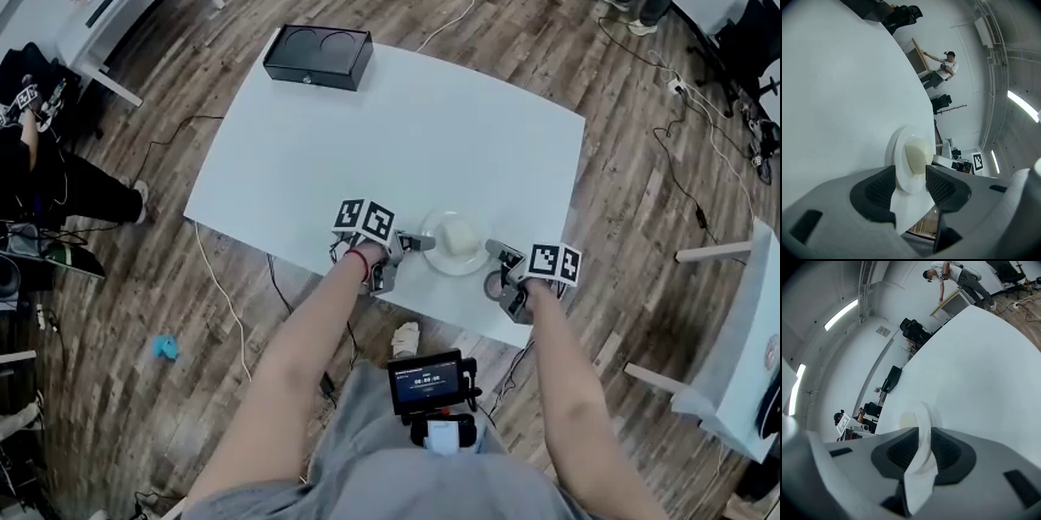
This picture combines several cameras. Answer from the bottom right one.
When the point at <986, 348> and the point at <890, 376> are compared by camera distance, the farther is the point at <890, 376>.
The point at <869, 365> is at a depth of 277 cm.
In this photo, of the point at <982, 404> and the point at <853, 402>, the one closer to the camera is the point at <982, 404>.
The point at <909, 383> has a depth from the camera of 32 cm.
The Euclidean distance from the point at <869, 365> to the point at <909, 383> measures 310 cm.
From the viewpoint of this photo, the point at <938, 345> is 23 cm away.
